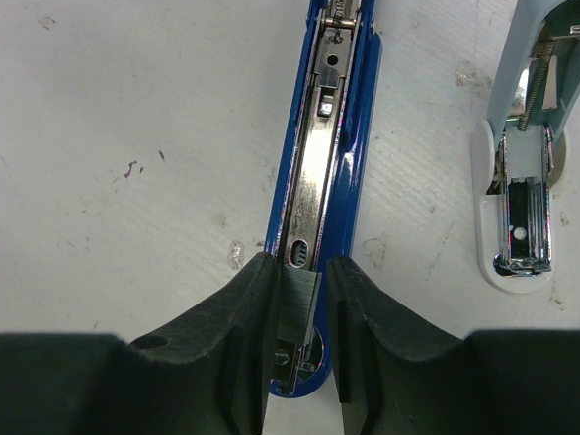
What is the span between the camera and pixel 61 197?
0.203 meters

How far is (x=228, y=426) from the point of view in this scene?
69mm

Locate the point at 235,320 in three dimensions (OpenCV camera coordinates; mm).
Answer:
(-11, 21, 87)

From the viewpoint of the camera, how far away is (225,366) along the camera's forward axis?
66 millimetres

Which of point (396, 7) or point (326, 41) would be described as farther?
point (396, 7)

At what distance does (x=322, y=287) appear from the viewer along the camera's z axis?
156mm

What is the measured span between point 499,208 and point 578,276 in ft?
0.141

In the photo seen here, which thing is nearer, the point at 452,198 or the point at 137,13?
the point at 452,198

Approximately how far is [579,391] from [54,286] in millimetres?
217

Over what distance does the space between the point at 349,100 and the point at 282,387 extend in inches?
4.12

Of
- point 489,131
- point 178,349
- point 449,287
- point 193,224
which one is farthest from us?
point 193,224

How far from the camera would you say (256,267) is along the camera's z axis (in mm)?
126

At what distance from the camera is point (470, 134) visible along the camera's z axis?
17.0cm

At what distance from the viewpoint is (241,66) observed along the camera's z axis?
0.188 m

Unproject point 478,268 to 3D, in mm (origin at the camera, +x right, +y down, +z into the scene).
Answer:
(76, 21, 170)

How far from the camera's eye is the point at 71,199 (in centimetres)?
20.2

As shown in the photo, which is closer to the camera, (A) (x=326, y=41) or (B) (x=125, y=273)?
(A) (x=326, y=41)

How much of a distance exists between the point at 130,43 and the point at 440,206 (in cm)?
15.6

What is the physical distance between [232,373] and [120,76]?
0.558 feet

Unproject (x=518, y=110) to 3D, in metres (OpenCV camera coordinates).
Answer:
(0.076, -0.036, 0.138)

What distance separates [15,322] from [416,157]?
0.198 metres

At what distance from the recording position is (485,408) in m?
0.032

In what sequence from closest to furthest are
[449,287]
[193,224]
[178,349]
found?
[178,349], [449,287], [193,224]
